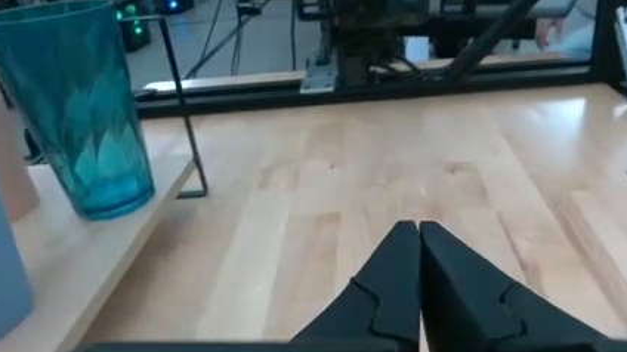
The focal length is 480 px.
The real-world distance between the tumbler @ <67, 107> and the point at <410, 145> is approximately 13.5 in.
The tumbler @ <67, 107> is at a depth of 14.0 in.
The camera's distance to the point at <439, 206> is greater than its distance to the point at <571, 323> by 14.6 in.
